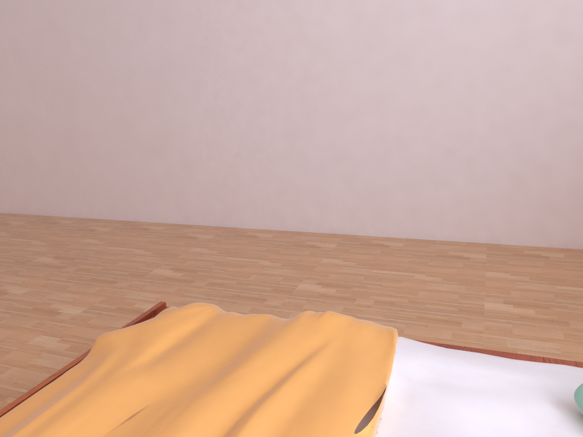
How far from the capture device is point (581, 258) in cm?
254

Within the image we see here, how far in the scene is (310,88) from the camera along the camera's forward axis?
297 centimetres

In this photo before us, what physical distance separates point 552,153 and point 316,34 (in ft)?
4.66

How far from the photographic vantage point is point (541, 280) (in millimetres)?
2290

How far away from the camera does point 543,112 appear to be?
2566mm

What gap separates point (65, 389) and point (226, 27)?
8.27 ft

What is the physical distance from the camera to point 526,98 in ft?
8.46

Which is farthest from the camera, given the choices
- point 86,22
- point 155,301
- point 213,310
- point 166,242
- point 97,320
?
point 86,22

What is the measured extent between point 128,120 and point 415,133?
6.40ft

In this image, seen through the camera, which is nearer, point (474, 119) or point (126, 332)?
point (126, 332)

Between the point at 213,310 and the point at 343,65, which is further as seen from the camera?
the point at 343,65

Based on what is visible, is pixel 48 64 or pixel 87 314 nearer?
pixel 87 314

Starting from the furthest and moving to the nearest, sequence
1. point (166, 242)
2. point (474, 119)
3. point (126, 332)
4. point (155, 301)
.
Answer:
point (166, 242) > point (474, 119) > point (155, 301) > point (126, 332)

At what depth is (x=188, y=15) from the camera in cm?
313

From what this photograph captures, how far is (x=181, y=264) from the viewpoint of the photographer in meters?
2.72

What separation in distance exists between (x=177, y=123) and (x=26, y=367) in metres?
1.98

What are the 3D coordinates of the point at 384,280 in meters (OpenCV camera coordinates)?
(0.43, 0.29, 2.37)

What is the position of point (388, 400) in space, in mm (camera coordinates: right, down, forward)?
(193, 362, 1001)

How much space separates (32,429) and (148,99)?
110 inches

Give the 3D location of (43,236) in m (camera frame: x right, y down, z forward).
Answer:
(-1.67, 0.12, 3.40)

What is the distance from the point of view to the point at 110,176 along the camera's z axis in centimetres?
367

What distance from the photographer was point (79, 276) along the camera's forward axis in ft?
8.60

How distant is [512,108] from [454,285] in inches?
40.2
